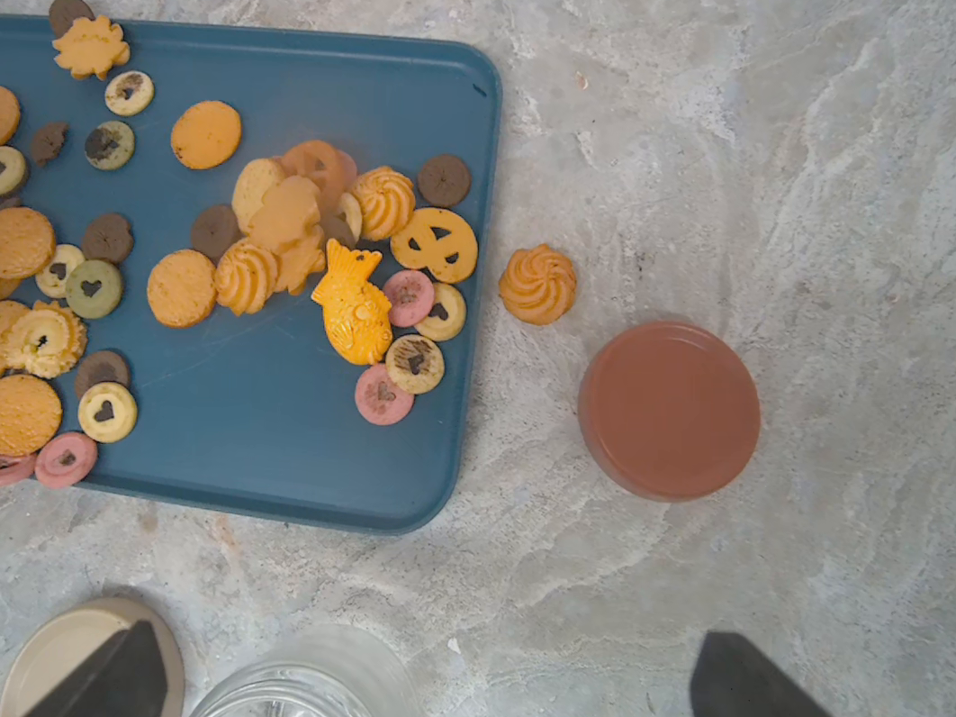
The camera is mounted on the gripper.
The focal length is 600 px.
In a per-half count of items, which half's total, left or right, does the reddish-brown lid not add to?
=> Left.
Splitting the image with a vertical line between the reddish-brown lid and the brown cookie at column 69, row 13, is the reddish-brown lid in the left or right part?
=> Right.
If the brown cookie at column 69, row 13 were pushed to the right in the image, would it end up nearer the photo's centre?
=> Yes.
